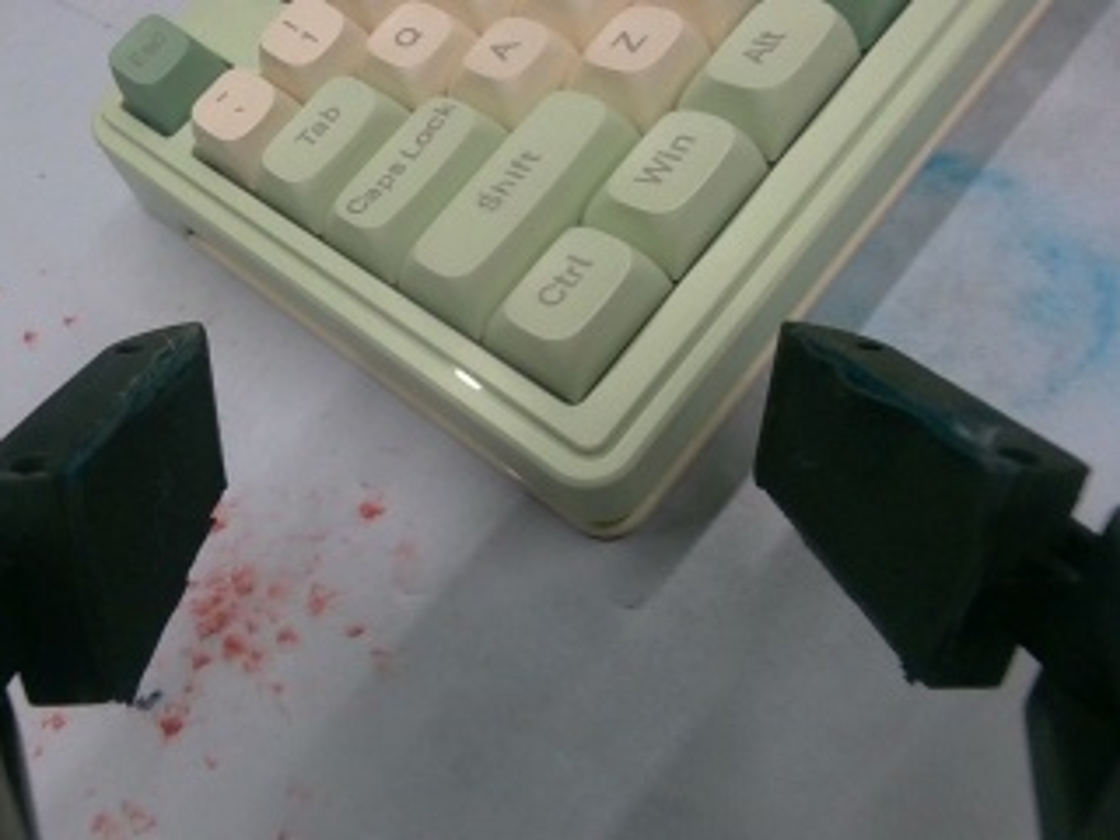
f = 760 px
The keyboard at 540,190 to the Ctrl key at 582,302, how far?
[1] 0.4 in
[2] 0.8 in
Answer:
[2] 0.8 in
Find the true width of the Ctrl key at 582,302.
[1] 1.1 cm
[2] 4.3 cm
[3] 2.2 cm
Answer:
[3] 2.2 cm
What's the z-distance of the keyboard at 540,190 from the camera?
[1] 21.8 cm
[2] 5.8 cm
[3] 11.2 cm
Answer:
[3] 11.2 cm
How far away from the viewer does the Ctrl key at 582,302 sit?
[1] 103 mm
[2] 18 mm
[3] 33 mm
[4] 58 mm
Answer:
[1] 103 mm
